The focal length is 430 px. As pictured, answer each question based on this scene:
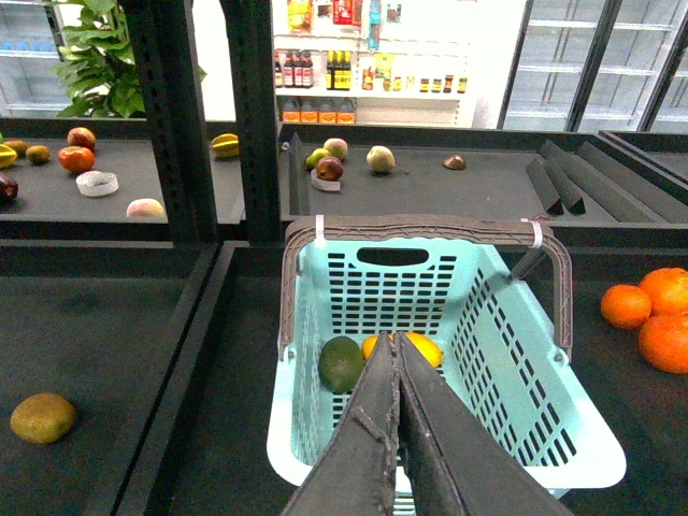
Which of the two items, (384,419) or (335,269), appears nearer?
(384,419)

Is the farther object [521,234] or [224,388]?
[224,388]

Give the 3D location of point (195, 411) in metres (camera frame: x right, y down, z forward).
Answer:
(-0.197, 0.195, 0.568)

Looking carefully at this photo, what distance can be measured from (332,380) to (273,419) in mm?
225

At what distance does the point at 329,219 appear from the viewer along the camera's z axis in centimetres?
40.9

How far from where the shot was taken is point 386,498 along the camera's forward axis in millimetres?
60

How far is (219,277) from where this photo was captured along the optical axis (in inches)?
29.58

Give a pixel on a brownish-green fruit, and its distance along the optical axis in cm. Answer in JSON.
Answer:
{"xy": [43, 417], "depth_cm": 52.6}

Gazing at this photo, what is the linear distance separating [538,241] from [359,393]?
1.240ft

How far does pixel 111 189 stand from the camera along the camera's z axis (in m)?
1.157

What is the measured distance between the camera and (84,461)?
1.685 ft

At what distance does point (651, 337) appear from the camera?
0.679 meters

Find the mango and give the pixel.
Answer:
[421, 349]

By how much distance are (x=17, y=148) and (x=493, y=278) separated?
59.17 inches

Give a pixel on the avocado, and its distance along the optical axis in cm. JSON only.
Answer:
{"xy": [342, 364], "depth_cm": 57.5}

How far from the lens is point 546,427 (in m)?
0.411

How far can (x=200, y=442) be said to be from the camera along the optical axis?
541mm

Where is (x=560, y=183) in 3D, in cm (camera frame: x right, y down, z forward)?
(61.8, -23.1, 121.5)

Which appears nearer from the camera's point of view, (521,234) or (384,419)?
(384,419)

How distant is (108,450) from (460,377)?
0.474 metres
